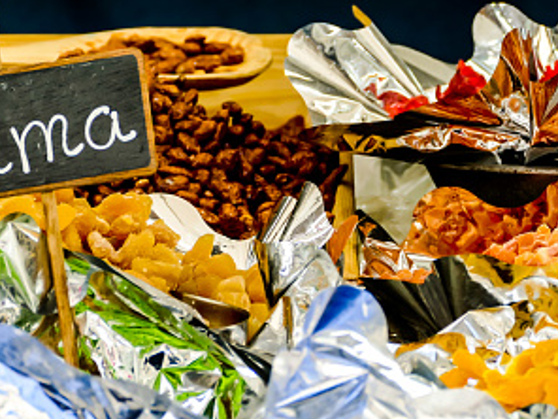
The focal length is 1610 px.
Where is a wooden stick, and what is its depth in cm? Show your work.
Position in the image: (59, 278)
Opposite edges: (48, 191), (72, 365)
Apparent size = sqrt((72 - 48)^2 + (365 - 191)^2) = 176 px
Real size: about 11.8 cm
Depth = focal length * real size / apparent size = 1610 * 11.8 / 176 = 107.9 cm
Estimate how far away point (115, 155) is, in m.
1.076
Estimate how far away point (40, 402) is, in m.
0.977
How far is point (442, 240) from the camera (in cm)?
142.9
